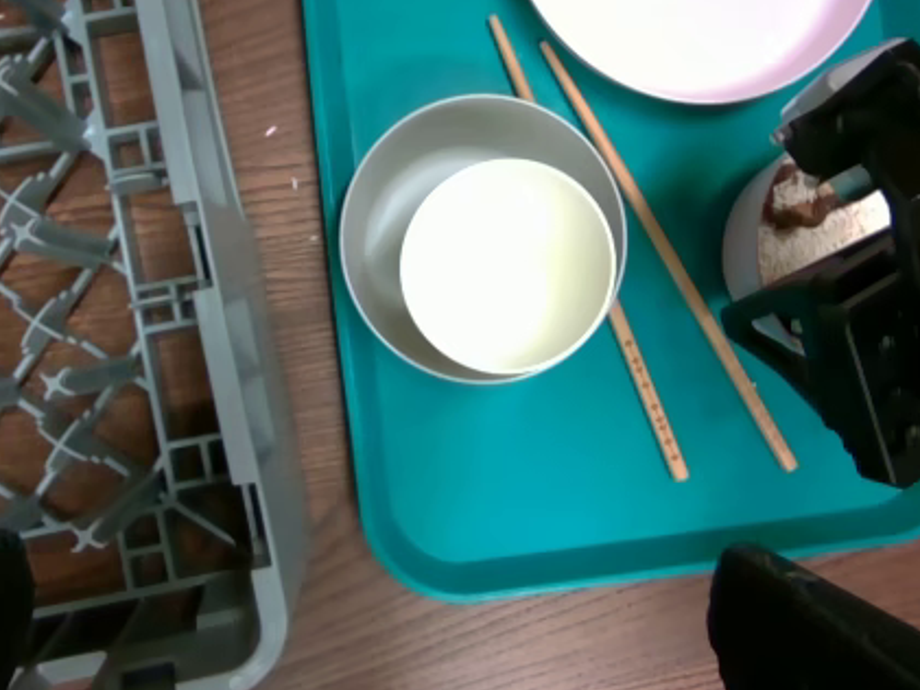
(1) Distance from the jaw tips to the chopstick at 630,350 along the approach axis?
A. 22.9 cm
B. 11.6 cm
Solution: A
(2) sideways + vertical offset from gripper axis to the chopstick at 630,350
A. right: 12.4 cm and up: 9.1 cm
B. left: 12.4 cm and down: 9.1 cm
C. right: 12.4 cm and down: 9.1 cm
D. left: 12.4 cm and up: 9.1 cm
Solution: C
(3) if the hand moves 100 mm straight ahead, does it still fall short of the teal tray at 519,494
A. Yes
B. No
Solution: A
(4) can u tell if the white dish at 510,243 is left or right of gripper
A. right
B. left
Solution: A
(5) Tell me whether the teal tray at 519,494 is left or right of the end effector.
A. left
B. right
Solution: B
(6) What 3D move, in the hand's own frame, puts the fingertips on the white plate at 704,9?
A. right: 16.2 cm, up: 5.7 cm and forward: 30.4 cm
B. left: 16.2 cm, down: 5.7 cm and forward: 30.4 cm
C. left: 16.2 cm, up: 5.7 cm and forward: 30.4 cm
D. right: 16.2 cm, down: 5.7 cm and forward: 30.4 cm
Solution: A
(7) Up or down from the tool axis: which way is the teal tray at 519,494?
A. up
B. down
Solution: B
